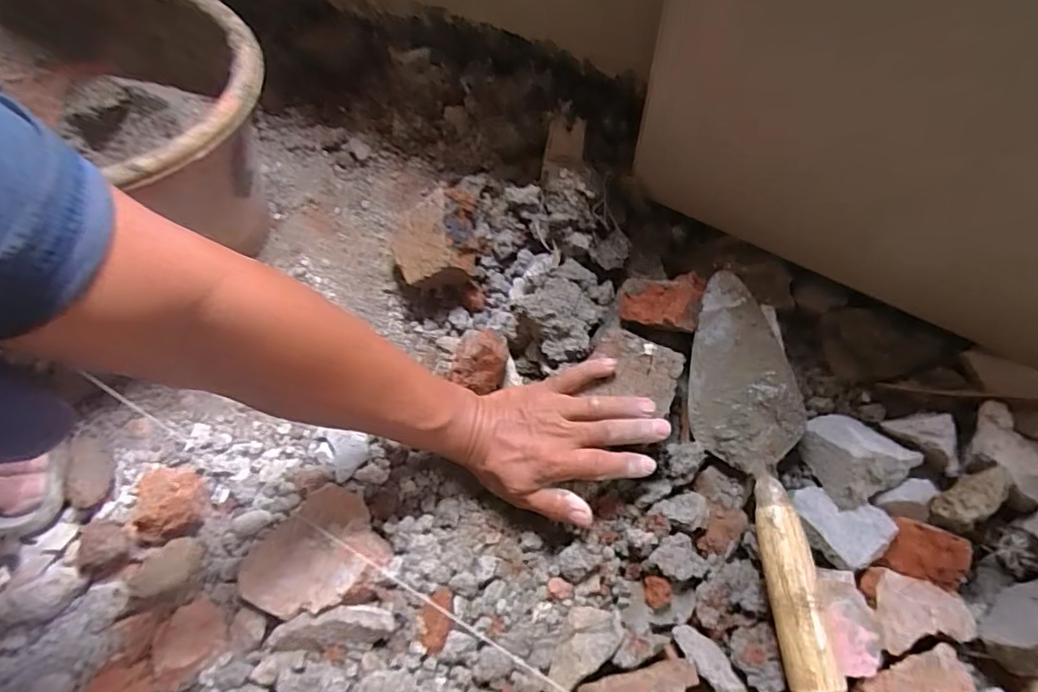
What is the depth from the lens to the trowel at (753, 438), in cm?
42.9
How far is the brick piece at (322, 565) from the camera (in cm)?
41.2
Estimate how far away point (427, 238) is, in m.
0.49
